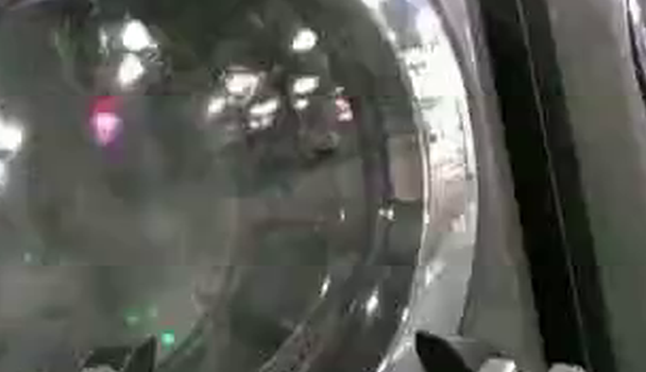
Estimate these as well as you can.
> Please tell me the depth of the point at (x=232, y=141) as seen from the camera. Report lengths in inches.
Around 21.3 inches.
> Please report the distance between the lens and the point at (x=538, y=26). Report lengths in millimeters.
About 655 millimeters from the camera.
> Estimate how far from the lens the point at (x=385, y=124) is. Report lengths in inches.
Somewhere near 22.1 inches.
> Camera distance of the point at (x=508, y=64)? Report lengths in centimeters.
Looks like 65.7 centimeters.
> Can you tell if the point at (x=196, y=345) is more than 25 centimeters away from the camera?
Yes
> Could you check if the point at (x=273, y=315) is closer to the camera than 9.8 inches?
No
